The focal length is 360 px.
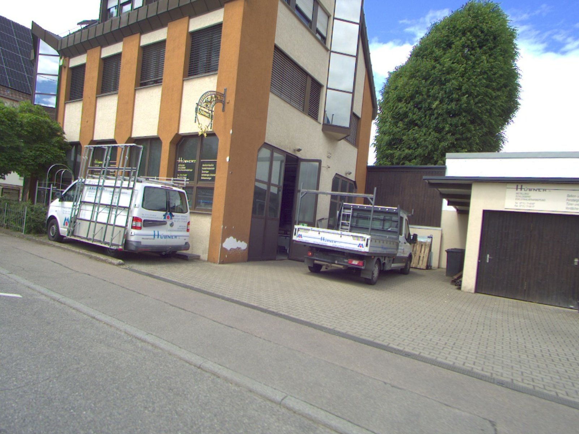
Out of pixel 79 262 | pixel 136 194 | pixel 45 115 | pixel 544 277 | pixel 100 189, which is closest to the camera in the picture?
pixel 79 262

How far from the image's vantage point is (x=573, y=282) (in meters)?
10.0

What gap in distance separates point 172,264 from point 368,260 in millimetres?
5135

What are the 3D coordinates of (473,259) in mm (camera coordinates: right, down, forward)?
(5562, 1256, 11085)

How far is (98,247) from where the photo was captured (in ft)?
32.7

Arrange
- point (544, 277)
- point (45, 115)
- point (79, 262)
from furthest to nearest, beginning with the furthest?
point (45, 115)
point (544, 277)
point (79, 262)

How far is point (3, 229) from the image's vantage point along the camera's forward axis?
431 inches

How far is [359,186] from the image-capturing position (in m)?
18.5

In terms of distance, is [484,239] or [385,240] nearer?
[385,240]

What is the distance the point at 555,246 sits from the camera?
1028cm

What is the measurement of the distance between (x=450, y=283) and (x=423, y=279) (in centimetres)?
89

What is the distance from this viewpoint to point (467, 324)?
676 cm

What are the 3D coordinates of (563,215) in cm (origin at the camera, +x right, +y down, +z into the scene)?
(759, -4, 1029)

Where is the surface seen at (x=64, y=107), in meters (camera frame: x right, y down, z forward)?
(-9.64, -4.53, 15.01)

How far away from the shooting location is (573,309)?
32.7ft

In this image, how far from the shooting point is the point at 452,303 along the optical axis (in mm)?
8740

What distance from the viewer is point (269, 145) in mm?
11614

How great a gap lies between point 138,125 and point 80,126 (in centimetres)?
389

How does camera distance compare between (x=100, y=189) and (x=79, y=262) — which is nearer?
(x=79, y=262)

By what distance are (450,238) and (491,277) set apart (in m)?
6.43

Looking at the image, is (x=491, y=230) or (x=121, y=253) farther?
(x=491, y=230)

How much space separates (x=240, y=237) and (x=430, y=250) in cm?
899

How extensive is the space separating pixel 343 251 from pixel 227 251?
3251 millimetres
